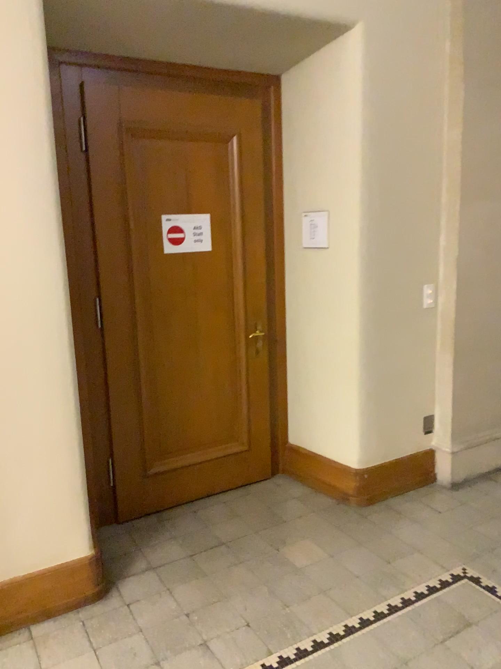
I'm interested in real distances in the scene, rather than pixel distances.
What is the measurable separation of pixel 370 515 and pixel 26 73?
9.20 ft

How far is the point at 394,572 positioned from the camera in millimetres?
2641

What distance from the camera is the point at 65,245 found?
2.36m

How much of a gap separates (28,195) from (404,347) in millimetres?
2262

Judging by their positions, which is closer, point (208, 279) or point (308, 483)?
point (208, 279)

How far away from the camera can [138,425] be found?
10.4 ft

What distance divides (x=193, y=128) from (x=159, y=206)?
0.48m

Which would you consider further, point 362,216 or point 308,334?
point 308,334

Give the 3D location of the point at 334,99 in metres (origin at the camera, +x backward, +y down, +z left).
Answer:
(-3.04, -1.25, -0.46)

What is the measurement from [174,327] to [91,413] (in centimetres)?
67

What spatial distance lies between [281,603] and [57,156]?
7.09 feet

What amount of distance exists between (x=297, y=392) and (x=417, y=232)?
124cm

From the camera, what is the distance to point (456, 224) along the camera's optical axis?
328cm

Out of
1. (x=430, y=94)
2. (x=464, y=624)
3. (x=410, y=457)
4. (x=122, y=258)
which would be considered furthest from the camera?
(x=410, y=457)

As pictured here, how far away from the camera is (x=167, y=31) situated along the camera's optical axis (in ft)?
8.69

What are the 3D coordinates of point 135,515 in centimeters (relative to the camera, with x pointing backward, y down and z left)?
(-322, 109, 66)

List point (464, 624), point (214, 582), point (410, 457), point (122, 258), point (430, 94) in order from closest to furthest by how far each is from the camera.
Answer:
point (464, 624), point (214, 582), point (122, 258), point (430, 94), point (410, 457)

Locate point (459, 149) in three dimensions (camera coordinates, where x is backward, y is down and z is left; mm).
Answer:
(-3232, -1040, -1227)

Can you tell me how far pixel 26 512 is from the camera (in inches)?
92.4

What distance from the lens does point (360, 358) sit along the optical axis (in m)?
3.21

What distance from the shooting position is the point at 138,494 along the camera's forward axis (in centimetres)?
323

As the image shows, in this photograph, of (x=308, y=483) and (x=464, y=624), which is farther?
(x=308, y=483)

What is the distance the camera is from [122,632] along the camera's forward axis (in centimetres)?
231
